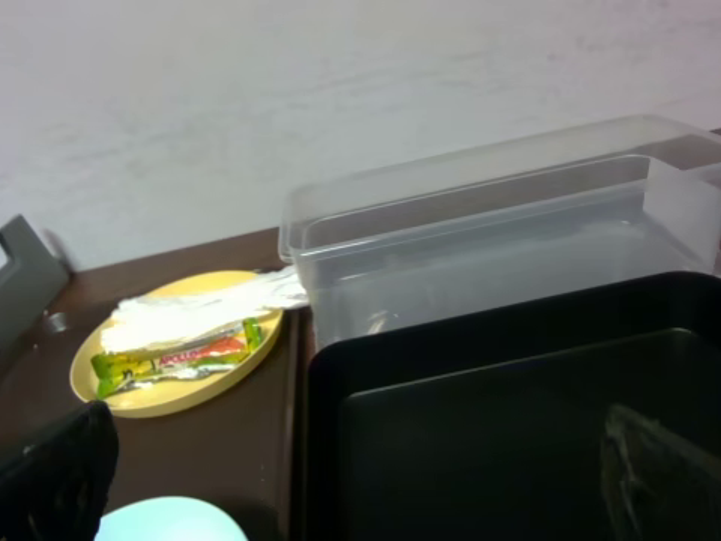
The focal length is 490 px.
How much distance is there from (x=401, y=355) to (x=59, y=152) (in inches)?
18.91

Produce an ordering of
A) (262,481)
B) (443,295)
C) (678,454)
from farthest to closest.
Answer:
(443,295) > (262,481) > (678,454)

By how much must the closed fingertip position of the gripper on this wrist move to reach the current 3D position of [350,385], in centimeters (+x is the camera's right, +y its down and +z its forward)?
(-0.5, 4.5, 24.1)

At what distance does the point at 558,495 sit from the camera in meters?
0.249

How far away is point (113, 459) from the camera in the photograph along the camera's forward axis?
95 mm

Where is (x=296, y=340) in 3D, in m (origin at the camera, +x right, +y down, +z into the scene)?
(-0.052, 0.057, 0.397)

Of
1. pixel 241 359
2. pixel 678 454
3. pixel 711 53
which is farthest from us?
pixel 711 53

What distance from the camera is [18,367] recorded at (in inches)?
17.87

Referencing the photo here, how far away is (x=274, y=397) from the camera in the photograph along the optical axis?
0.352 metres

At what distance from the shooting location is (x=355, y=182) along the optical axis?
0.439 metres

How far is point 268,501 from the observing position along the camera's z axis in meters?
0.280

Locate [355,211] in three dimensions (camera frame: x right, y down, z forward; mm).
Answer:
(-5, -52, 431)

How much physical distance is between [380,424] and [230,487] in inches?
3.91

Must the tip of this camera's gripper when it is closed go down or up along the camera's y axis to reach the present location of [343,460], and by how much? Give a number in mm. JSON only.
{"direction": "down", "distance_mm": 81}

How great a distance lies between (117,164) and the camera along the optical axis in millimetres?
566

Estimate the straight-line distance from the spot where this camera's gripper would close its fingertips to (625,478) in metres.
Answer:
0.050

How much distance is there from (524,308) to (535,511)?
12.6 cm

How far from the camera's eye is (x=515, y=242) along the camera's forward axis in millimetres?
338

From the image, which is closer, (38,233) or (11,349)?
(11,349)

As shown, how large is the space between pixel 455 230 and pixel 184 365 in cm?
24.3

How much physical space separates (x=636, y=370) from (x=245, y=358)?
0.275 meters

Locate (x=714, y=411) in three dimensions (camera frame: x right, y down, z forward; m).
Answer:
(0.197, 0.078, 0.274)

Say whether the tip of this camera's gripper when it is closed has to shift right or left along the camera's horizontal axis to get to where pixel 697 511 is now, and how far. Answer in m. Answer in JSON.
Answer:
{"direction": "right", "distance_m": 0.050}

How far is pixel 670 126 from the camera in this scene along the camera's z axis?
0.413 metres

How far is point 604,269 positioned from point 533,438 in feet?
0.488

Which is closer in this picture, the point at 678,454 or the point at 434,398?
the point at 678,454
